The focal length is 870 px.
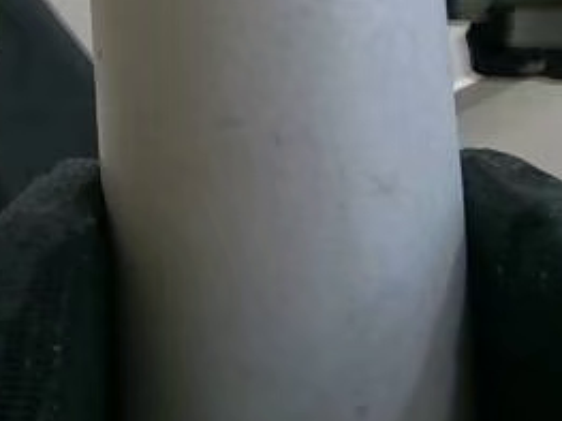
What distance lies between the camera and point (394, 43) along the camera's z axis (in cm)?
7.6

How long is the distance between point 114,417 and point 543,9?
0.426 ft

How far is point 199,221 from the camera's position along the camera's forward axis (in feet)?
0.249

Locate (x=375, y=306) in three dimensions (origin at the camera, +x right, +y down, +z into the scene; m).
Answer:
(0.008, 0.008, 0.075)

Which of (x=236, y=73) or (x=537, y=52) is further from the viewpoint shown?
(x=537, y=52)

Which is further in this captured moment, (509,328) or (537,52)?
(537,52)

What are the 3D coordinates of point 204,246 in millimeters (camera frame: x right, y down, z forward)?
(-7, 3, 76)

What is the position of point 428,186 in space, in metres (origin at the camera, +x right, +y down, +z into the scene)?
(0.013, -0.002, 0.078)

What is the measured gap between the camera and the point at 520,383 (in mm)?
75

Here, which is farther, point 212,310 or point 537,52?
point 537,52

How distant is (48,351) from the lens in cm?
6.8

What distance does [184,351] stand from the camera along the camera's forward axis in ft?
0.256

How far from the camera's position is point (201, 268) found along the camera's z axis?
0.076 meters

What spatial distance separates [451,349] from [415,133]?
19 mm

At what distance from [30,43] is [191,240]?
44.8cm

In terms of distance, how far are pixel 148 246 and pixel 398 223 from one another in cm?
2.2

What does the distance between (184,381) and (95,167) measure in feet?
0.084

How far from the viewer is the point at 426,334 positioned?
0.078m

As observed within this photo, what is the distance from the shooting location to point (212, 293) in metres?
0.076

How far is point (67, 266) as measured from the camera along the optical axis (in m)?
0.076
